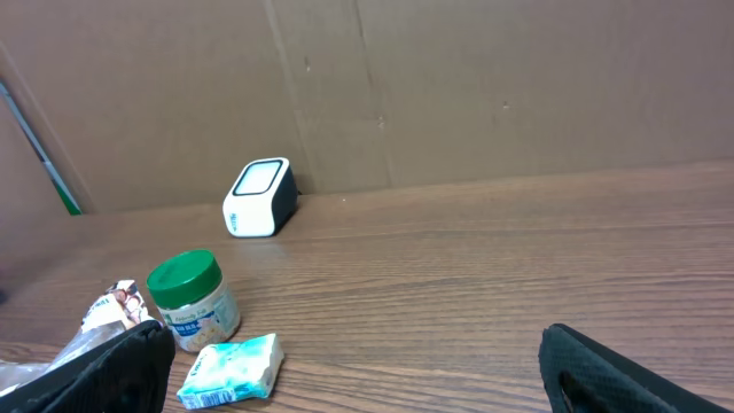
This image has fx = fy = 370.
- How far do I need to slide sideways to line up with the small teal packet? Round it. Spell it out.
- Left by eleven centimetres
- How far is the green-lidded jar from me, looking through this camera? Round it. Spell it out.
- Thirty-four centimetres
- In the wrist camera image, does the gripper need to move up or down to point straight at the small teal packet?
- Down
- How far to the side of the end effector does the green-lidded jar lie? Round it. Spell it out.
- Left by sixteen centimetres
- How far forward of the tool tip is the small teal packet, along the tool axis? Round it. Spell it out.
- Fourteen centimetres
